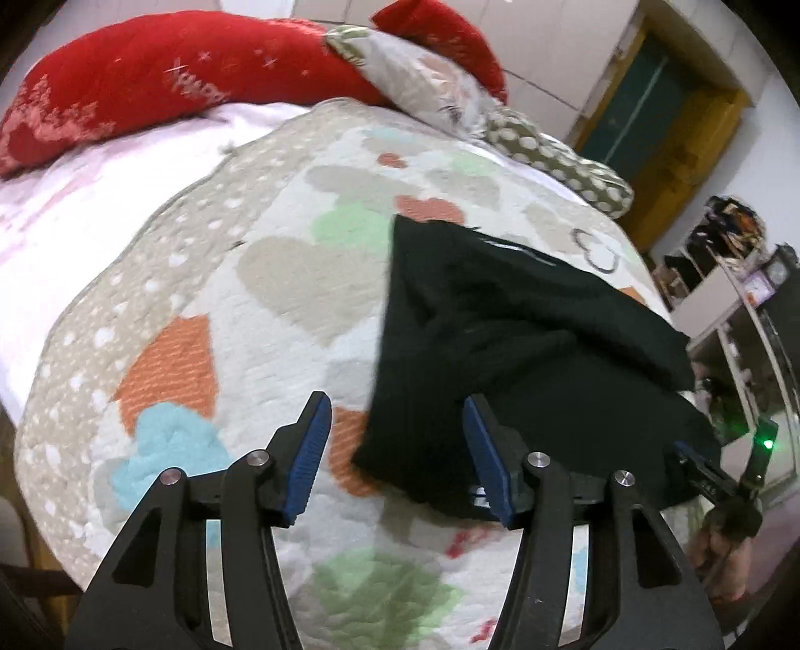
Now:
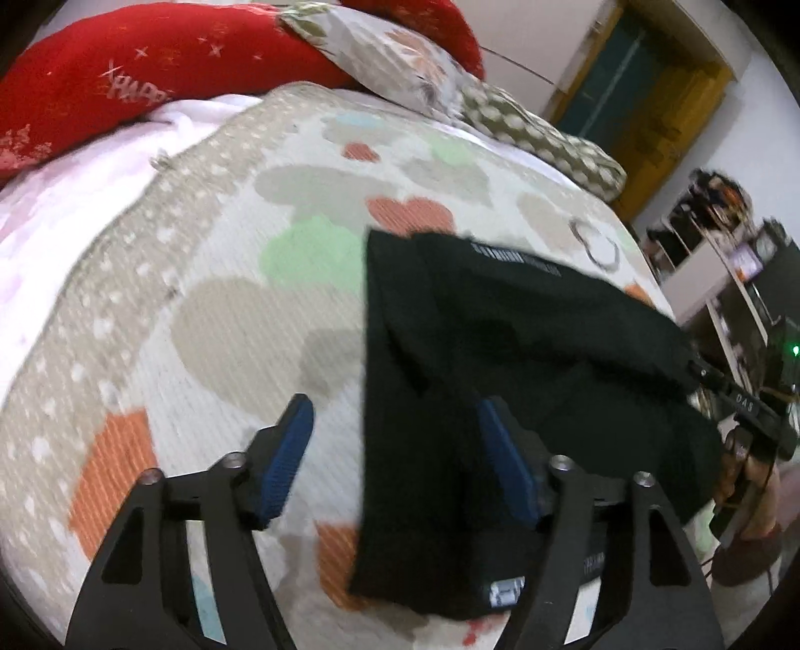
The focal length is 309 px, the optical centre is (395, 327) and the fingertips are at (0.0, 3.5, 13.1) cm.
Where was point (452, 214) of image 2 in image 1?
[465, 214]
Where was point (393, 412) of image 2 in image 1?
[405, 335]
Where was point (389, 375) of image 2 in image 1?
[404, 314]
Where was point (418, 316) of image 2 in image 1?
[432, 277]
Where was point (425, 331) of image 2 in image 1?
[435, 284]
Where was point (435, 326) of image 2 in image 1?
[443, 282]
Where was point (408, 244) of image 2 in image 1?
[426, 228]
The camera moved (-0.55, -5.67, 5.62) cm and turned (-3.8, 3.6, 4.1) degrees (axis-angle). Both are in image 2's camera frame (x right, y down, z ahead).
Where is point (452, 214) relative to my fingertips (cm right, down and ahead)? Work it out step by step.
In image 1: (465, 214)
Lens distortion: too large to triangulate
Depth by eye ~ 31.6 cm
Right of the camera ~ 6.2 cm
Down from the camera ~ -12.2 cm
Offset = (right, down, depth) - fingertips = (6.2, -12.2, 31.6) - (0.0, 3.5, 13.1) = (6.2, -15.7, 18.5) cm
Between the fingers? no
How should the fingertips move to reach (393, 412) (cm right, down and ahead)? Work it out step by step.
In image 1: (405, 335)
Lens distortion: small
Without the rotation = (405, 335) rotated by (3.8, -3.6, -4.1) degrees = (385, 314)
Parallax in y = 314 - 412 = -98 px
Pixels from centre = 314 - 327 = -13 px
Depth = (focal length * move down - pixels from centre * move ahead) / parallax = (309 * (-5.67) - (-13) * 5.62) / (-98) = (-1752.03 - (-73.06)) / (-98) = -1678.97 / (-98) = 17.1 cm
Right of the camera = (x - centre x) * depth / focal length = (393 - 395) * 17.1 / 309 = -0.1 cm
Down from the camera = (y - centre y) * depth / focal length = (412 - 327) * 17.1 / 309 = 4.7 cm
Offset = (right, down, depth) - fingertips = (-0.1, 4.7, 17.1) - (0.0, 3.5, 13.1) = (-0.1, 1.2, 4.0) cm
Between the fingers? no
